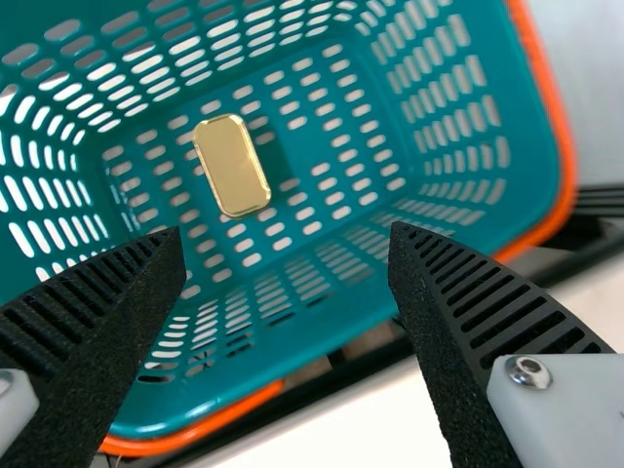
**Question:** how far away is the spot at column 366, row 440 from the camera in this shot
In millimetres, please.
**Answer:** ~206 millimetres

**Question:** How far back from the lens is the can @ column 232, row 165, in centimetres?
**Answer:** ~35.9 centimetres

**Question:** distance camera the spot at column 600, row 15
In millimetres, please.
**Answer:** ~349 millimetres

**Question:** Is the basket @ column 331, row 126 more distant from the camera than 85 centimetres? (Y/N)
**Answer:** N

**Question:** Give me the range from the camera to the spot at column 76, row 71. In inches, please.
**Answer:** ~11.0 inches

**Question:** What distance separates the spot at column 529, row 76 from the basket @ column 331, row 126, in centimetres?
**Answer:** ~20.5 centimetres

